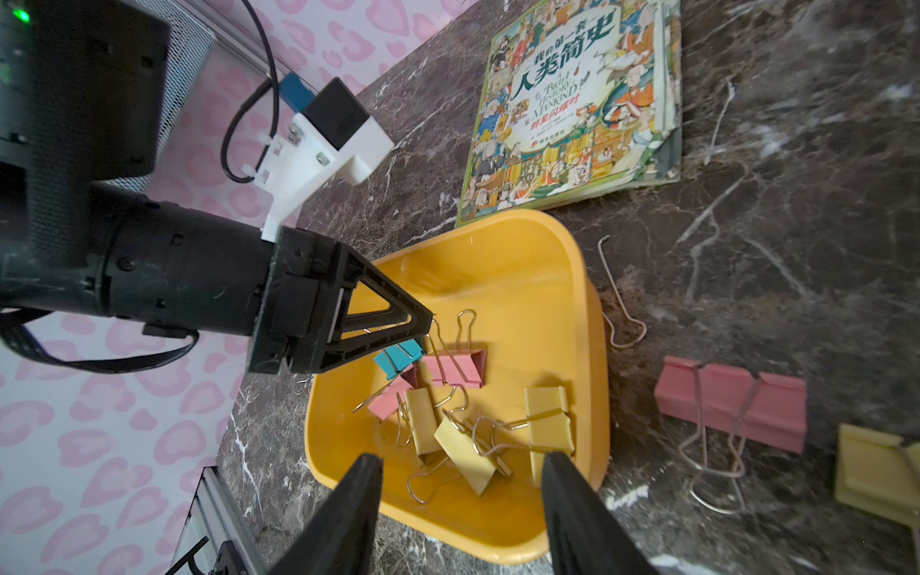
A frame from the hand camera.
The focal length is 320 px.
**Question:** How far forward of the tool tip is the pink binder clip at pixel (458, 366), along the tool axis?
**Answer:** It's 13.2 centimeters.

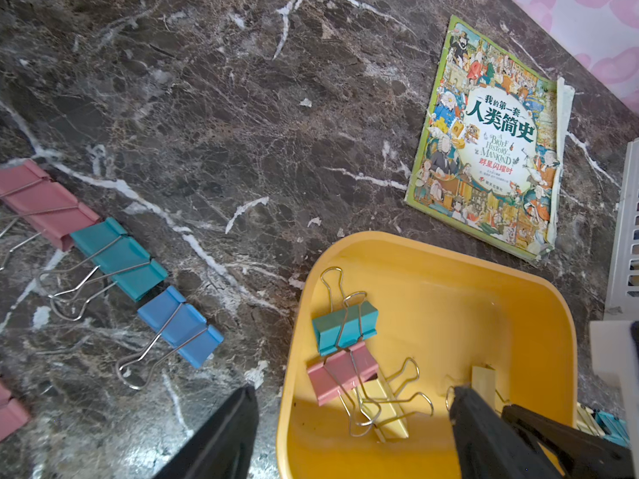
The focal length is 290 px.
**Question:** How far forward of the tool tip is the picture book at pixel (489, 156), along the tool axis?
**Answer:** It's 26.6 centimeters.

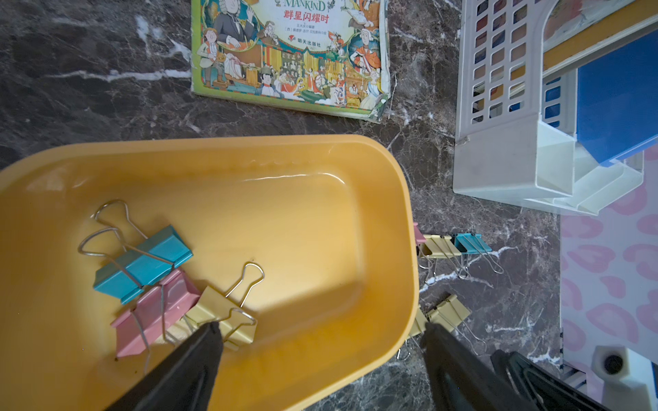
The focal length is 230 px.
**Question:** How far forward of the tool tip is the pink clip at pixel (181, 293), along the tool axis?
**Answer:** It's 5.2 centimeters.

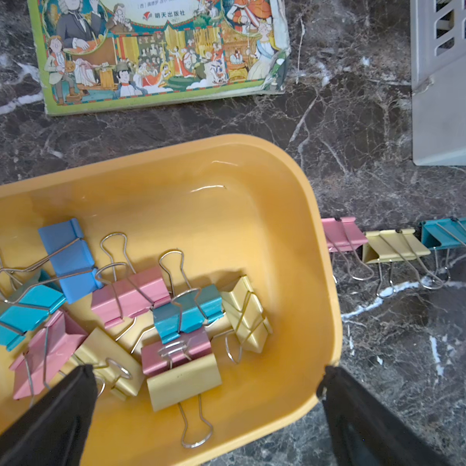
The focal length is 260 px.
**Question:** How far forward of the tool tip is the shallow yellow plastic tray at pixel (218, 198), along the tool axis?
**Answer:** It's 13.4 centimeters.

